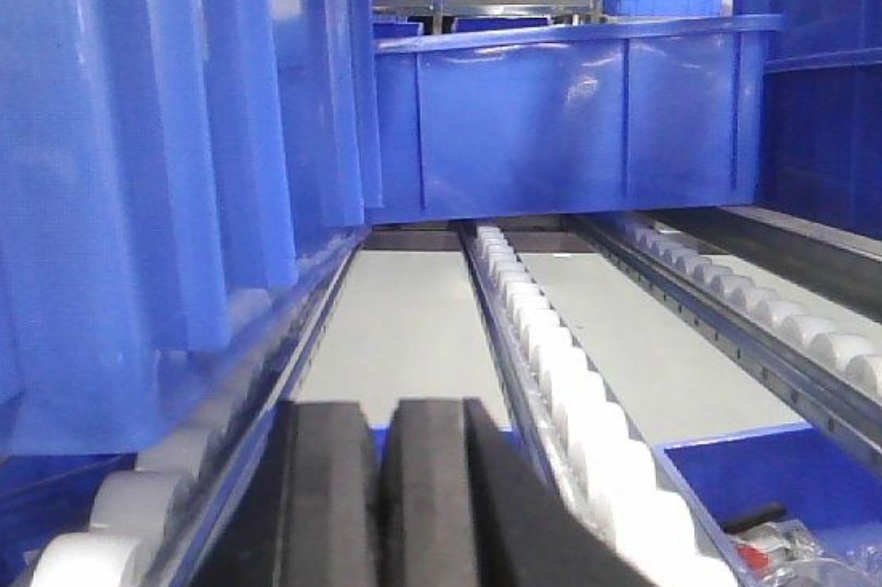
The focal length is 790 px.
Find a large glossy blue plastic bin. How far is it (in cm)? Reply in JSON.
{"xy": [610, 116], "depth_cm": 73.7}
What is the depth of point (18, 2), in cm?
18.3
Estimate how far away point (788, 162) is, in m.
0.768
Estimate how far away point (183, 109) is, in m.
0.213
